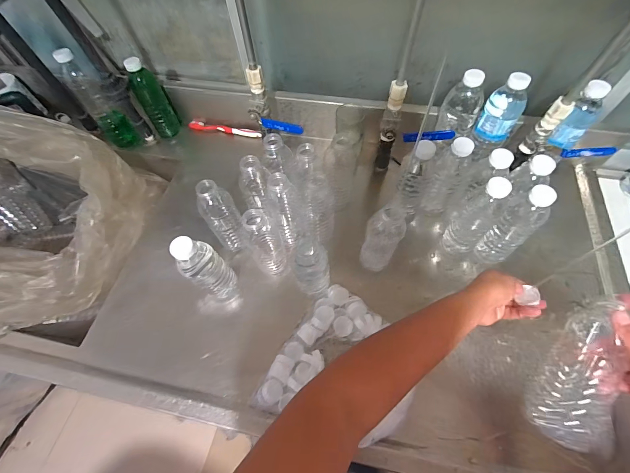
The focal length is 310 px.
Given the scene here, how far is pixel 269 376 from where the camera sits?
46.6 cm

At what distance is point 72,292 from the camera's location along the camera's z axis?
0.557 metres

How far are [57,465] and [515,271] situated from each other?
170.2cm

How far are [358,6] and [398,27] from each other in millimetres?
89

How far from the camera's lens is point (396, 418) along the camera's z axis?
1.409 feet

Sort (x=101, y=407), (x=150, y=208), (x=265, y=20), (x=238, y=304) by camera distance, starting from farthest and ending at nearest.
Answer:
(x=101, y=407), (x=150, y=208), (x=265, y=20), (x=238, y=304)

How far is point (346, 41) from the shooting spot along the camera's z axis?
630 millimetres

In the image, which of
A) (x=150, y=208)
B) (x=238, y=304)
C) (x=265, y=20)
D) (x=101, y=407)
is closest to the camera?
(x=238, y=304)

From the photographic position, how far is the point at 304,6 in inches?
24.00

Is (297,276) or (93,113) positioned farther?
(93,113)

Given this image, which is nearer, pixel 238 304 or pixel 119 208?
pixel 238 304

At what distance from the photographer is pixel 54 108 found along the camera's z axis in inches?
33.46

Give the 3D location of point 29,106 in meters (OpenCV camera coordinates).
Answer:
(-0.706, -0.321, 0.756)

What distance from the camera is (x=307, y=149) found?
0.495 m

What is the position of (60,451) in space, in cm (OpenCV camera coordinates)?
(-97.9, 82.8, 117.6)

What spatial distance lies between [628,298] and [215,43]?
863 mm

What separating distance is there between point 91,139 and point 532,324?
851 millimetres

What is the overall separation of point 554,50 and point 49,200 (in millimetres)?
1195

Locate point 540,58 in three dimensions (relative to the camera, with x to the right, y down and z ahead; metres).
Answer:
(0.423, -0.334, 0.573)

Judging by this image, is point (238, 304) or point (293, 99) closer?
point (238, 304)

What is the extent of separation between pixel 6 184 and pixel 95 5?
0.491 m

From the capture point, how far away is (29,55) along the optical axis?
60.9 centimetres

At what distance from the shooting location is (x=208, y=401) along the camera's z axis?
477 millimetres
